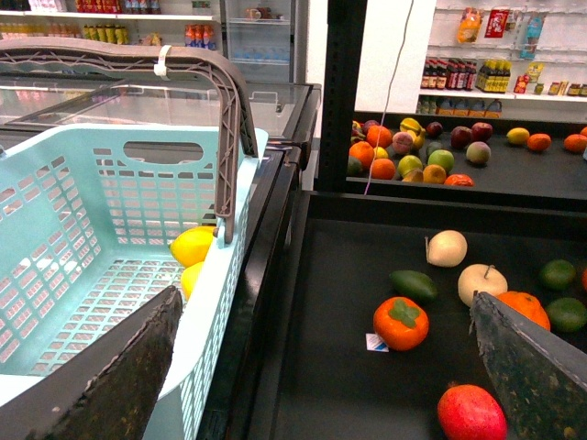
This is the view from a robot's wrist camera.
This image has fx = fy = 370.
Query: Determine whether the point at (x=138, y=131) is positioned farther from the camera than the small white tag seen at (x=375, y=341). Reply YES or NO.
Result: NO.
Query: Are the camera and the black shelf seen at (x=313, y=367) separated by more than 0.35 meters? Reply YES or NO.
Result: YES.
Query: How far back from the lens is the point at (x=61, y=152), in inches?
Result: Approximately 17.8 inches.
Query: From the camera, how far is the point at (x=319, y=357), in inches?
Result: Approximately 23.1 inches.
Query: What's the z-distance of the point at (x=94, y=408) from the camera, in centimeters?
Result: Approximately 6.4 centimeters.
